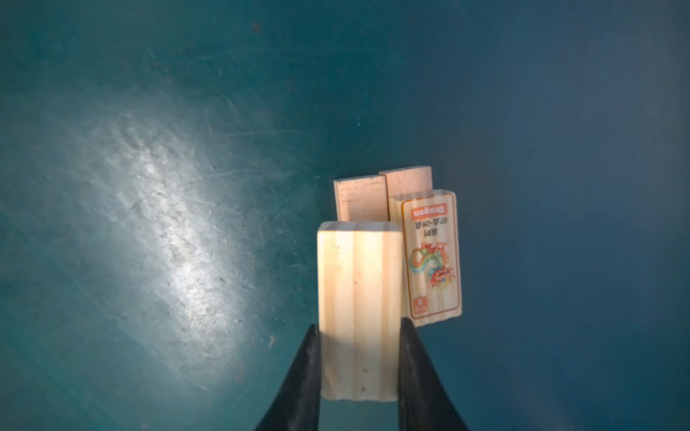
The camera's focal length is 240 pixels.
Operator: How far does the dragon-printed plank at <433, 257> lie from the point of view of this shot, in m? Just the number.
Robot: 0.118
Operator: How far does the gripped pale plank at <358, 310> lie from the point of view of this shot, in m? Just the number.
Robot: 0.079
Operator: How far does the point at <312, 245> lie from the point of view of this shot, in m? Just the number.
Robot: 0.134
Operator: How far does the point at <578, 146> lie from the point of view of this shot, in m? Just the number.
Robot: 0.159
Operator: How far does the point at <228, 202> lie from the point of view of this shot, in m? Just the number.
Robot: 0.123
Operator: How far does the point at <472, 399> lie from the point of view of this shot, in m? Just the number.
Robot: 0.167
